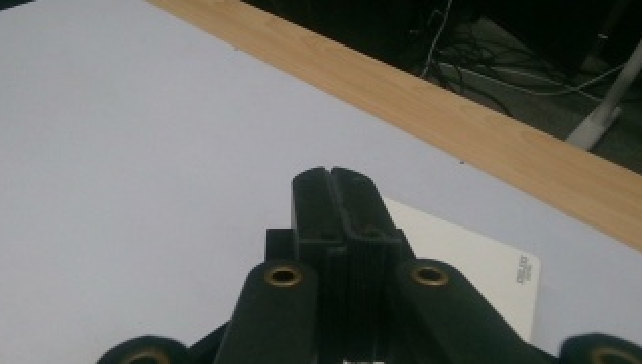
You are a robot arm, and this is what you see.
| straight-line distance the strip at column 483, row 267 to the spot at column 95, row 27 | 36.2 cm |
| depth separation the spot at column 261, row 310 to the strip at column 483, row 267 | 12.6 cm |
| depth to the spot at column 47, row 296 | 18.4 cm |
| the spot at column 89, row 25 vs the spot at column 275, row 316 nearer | the spot at column 275, row 316 |
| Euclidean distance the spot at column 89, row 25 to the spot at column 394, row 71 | 27.4 cm |
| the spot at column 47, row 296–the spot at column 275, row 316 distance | 17.0 cm |
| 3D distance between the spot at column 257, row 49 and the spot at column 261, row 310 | 37.0 cm |
